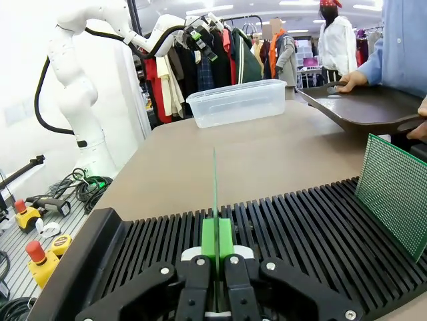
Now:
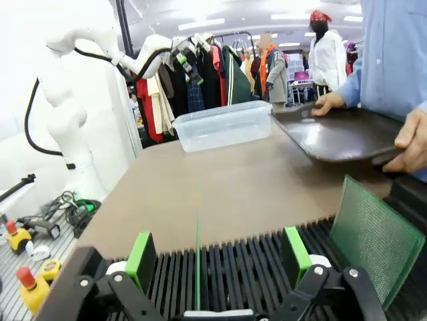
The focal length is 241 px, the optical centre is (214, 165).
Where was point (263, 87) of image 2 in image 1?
[272, 71]
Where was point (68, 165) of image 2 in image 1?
[79, 143]
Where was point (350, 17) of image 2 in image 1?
[359, 5]
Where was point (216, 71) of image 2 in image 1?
[226, 53]
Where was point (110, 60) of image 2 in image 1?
[122, 39]
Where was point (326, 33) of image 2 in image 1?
[336, 19]
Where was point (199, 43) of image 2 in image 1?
[212, 22]
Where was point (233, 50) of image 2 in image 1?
[243, 33]
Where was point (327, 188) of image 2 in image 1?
[345, 156]
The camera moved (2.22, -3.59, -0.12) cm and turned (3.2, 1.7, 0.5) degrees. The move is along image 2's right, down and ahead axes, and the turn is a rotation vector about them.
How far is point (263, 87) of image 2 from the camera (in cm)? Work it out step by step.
In image 1: (272, 71)
Lens distortion: too large to triangulate
Estimated depth ≈ 333.3 cm
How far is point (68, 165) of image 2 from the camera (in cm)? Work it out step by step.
In image 1: (79, 143)
Lens distortion: too large to triangulate
Estimated depth ≈ 80.4 cm
